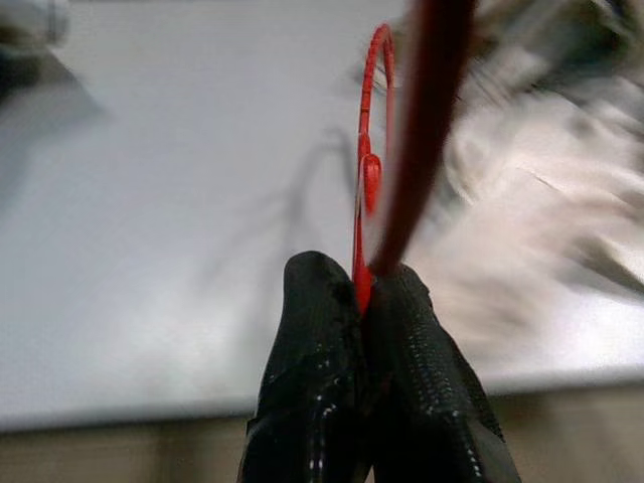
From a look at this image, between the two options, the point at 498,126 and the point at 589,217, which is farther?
the point at 498,126

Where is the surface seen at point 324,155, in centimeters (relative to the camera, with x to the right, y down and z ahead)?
(0.1, -5.8, 29.4)

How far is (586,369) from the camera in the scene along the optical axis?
174mm

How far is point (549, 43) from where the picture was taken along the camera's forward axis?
282mm

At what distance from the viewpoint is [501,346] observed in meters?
0.17

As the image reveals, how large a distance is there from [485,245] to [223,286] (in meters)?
0.12

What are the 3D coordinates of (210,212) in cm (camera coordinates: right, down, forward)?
(-6.8, -1.4, 24.7)

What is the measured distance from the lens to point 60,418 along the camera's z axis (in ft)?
0.52

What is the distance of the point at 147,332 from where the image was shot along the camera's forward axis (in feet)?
0.61

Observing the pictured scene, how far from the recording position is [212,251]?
0.733ft

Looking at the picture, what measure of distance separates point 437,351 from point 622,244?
19.8 centimetres

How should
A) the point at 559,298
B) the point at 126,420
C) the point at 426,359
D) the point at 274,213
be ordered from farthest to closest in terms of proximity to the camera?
the point at 274,213, the point at 559,298, the point at 126,420, the point at 426,359

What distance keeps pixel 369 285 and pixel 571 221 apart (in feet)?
0.53

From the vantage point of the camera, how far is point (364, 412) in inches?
2.39

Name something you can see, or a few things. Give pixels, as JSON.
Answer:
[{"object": "red hanger", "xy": [375, 151]}]

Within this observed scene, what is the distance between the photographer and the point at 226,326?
0.19 meters

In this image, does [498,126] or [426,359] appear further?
[498,126]

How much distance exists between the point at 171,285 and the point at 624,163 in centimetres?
26.2
